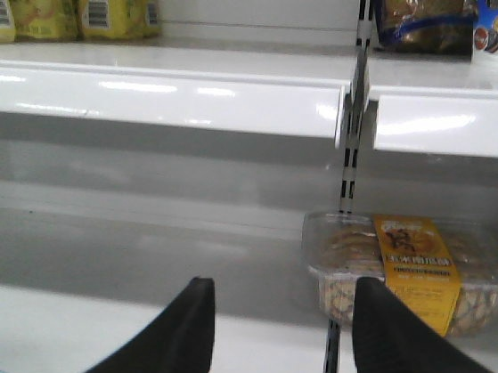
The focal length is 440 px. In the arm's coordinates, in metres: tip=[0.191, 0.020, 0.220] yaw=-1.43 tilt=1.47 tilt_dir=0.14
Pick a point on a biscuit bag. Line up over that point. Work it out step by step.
Biscuit bag: at (42, 20)
Where the gripper would land: below the picture
Error right in the picture ≈ -0.233 m
Error up in the picture ≈ 0.373 m
Picture right, in the arm's axes = (cos(yaw), sin(yaw)) = (cos(-1.43), sin(-1.43)) = (0.140, -0.990)
Picture up, in the arm's axes = (-sin(yaw), cos(yaw)) = (0.990, 0.140)
Move = error right * picture right + error up * picture up = -0.233 * (0.140, -0.990) + 0.373 * (0.990, 0.140) = (0.337, 0.283) m
Target = tip + move = (0.191, 0.020) + (0.337, 0.283) = (0.528, 0.303) m
Length of the move = sqrt(0.337^2 + 0.283^2) = 0.440 m
Lined up before the move (within 0.02 m)? 0.440 >= 0.02, so no
